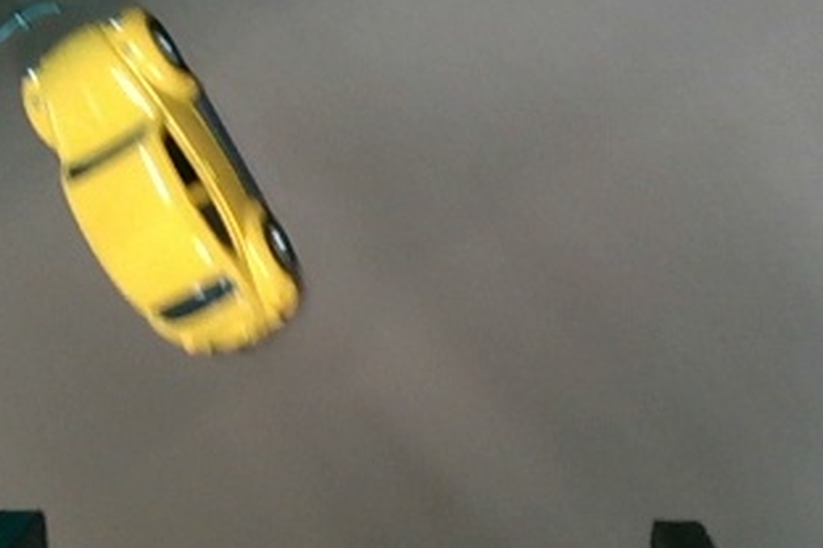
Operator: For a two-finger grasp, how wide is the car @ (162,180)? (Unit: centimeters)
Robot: around 4.9cm
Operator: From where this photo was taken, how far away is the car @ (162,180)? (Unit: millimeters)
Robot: around 286mm
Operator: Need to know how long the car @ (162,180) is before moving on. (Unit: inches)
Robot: around 4.2in
